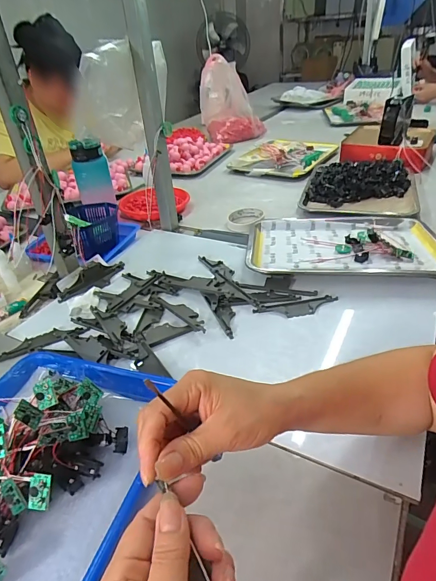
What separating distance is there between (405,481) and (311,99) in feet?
6.972

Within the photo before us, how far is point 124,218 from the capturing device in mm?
984

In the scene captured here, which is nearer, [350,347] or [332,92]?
[350,347]

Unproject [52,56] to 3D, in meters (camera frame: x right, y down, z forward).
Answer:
(-0.503, -0.713, 1.155)

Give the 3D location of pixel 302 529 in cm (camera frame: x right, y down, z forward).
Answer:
(7.7, 21.8, 34.6)

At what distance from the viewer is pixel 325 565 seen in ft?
1.053

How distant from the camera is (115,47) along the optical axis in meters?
0.640

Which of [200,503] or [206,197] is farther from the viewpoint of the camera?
[206,197]

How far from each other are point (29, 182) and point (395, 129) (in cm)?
99.6

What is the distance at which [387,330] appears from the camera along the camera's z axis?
0.554 m

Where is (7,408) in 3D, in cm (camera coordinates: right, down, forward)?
(-25.4, 14.2, 45.8)

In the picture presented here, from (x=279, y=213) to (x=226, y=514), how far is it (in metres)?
0.758

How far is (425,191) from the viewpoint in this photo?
1.004 m

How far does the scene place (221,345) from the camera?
1.807 ft

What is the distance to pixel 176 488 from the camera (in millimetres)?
240

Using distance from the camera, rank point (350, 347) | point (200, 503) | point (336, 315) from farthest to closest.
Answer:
point (336, 315) > point (350, 347) > point (200, 503)

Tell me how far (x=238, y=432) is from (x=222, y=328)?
318 millimetres

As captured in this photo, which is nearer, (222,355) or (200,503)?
(200,503)

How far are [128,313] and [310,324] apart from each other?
0.293 metres

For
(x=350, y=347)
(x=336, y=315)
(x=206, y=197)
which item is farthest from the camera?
(x=206, y=197)

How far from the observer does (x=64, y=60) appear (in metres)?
1.146

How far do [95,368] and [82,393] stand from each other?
74 millimetres

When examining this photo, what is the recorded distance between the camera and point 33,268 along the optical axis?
0.824m
